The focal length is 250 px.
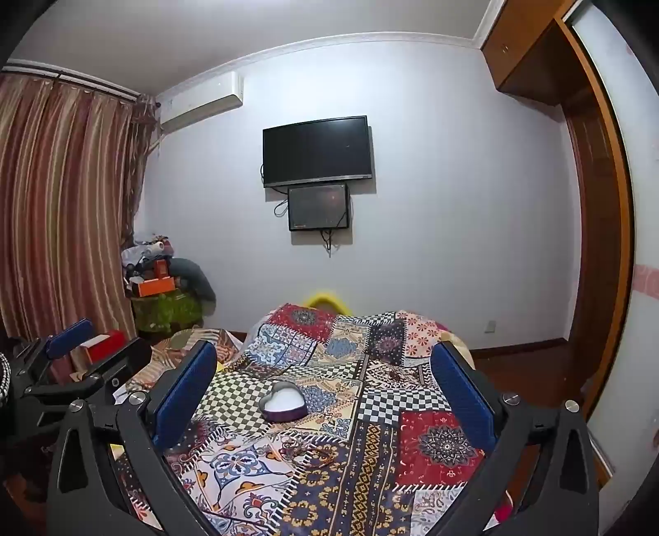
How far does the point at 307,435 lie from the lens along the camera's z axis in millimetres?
387

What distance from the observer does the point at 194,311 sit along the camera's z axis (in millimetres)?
1855

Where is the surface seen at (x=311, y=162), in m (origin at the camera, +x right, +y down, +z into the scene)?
(-0.064, -0.722, 1.560)

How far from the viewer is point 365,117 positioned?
1.431 meters

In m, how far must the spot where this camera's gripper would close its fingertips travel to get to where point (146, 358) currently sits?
0.112

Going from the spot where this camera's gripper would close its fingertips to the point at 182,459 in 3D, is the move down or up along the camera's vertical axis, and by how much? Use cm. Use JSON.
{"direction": "down", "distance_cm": 29.2}

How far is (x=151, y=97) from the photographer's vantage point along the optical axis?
1.658m

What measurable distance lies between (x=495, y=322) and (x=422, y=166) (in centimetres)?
123.6

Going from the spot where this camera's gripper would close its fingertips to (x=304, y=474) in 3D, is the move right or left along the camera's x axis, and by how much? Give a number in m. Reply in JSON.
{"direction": "left", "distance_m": 0.024}

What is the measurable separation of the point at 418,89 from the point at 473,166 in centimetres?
67.7

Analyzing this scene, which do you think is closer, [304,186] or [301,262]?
[304,186]

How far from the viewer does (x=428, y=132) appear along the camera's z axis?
1.423 metres

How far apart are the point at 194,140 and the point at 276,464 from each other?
2298 millimetres

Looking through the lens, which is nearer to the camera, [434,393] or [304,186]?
[434,393]

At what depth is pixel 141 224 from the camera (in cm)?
197.3

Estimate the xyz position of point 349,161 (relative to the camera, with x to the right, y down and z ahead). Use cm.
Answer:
(18.4, -71.3, 150.8)

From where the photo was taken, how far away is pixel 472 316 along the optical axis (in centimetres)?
157.2

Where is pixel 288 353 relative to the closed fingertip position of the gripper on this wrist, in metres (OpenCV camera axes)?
(-0.111, 0.230, 0.691)

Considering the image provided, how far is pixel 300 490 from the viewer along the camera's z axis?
24.4 centimetres

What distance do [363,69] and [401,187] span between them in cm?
97.6

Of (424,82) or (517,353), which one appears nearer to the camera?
(424,82)

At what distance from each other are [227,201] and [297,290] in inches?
34.06

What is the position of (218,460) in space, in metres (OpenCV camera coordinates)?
(-0.163, 0.298, 0.301)

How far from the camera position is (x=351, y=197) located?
161.5cm

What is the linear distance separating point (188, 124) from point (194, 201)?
2.502ft

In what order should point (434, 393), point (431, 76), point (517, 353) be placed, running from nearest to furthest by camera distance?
point (434, 393) → point (431, 76) → point (517, 353)

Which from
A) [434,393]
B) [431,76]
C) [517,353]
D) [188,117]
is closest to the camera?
[434,393]
